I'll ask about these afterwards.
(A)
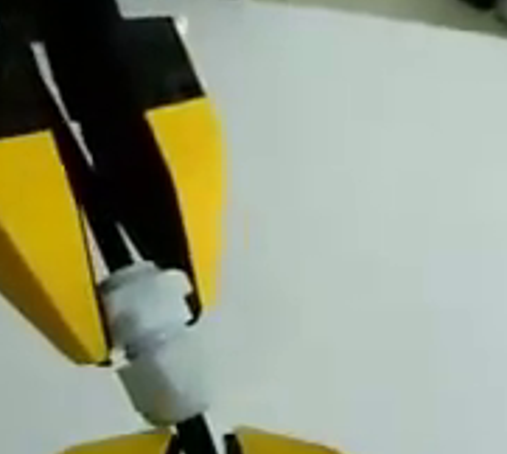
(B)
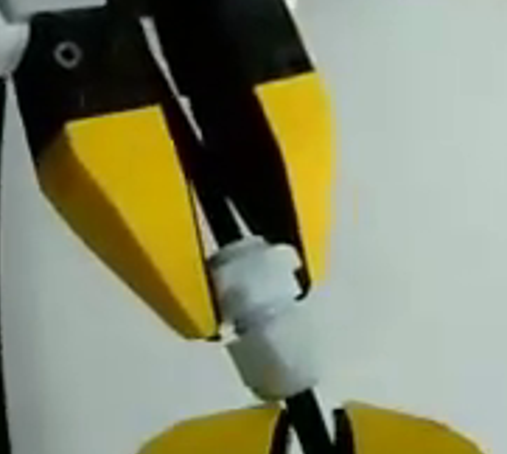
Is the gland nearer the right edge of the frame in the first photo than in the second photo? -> No.
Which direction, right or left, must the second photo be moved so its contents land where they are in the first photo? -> Left.
